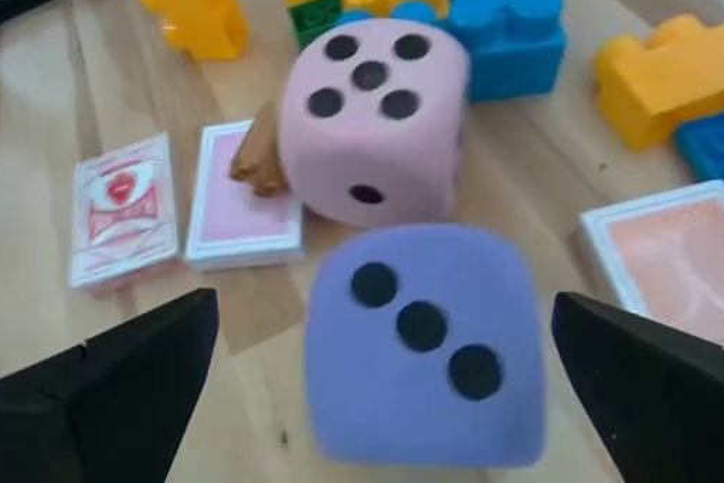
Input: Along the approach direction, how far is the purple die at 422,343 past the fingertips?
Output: Approximately 1.2 in.
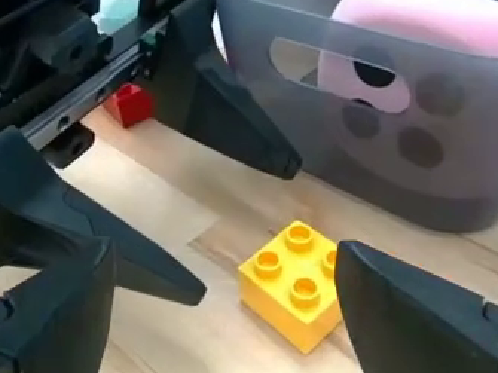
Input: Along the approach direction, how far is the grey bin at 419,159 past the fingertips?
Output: Approximately 2.7 in.
